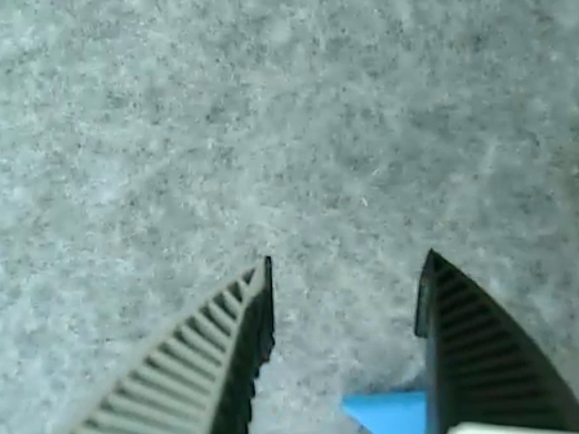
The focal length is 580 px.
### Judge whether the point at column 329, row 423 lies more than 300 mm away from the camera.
no

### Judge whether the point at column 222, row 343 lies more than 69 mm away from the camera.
yes

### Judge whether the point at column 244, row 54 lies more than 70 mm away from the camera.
yes

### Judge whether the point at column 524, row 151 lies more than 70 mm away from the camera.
yes

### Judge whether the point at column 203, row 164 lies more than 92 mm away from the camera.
yes

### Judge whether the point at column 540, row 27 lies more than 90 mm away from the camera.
yes

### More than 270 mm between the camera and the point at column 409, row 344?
no

